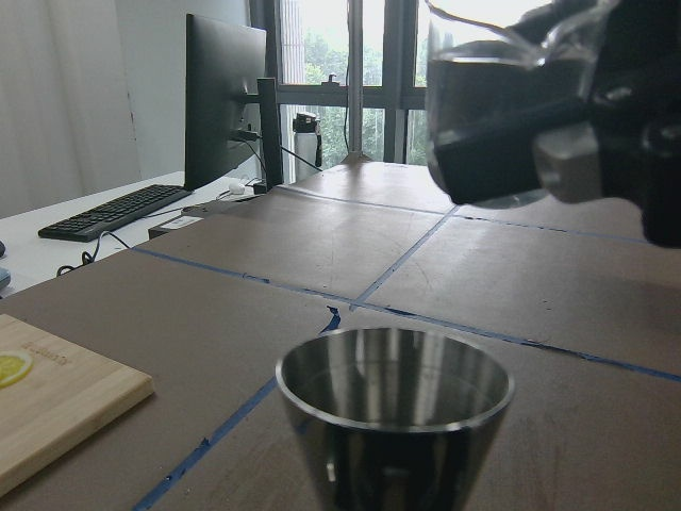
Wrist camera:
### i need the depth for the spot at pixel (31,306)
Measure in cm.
59.8 cm

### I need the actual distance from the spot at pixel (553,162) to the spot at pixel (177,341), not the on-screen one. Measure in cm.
47.7 cm

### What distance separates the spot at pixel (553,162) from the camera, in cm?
12.3 cm

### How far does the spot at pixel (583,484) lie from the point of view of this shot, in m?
0.348 m

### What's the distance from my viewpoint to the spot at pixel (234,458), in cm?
37.3 cm

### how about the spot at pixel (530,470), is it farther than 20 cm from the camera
Yes

